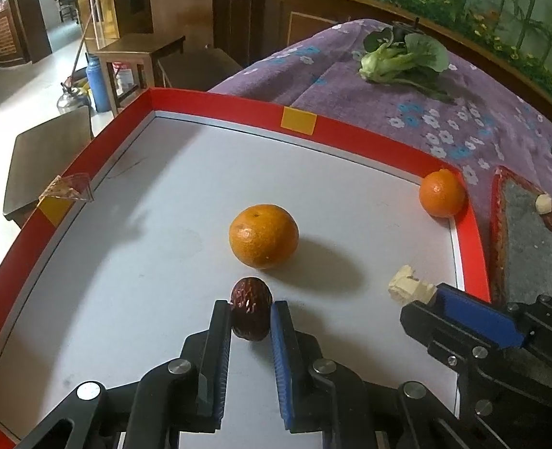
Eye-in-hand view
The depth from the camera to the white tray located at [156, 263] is 14.7 cm.
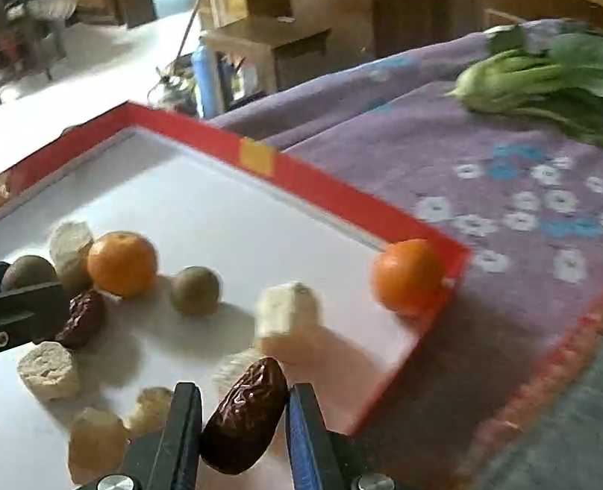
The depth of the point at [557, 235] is 25.4 cm.
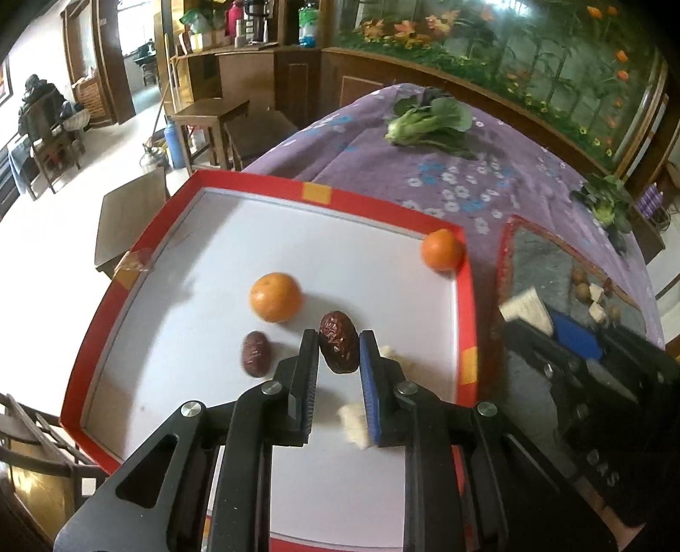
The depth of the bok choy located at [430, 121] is 35.0 cm.
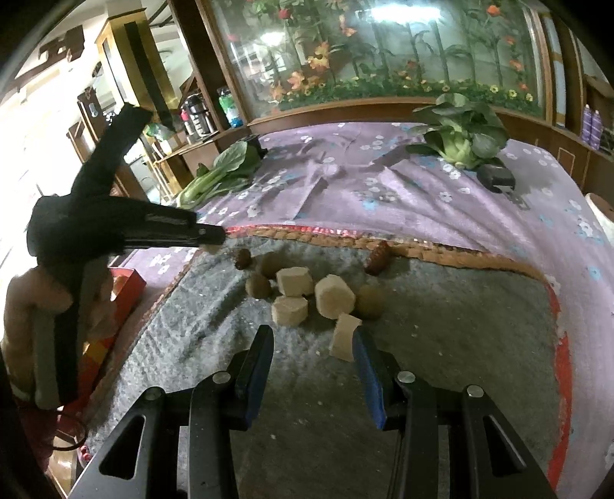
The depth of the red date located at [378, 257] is 19.0 cm.
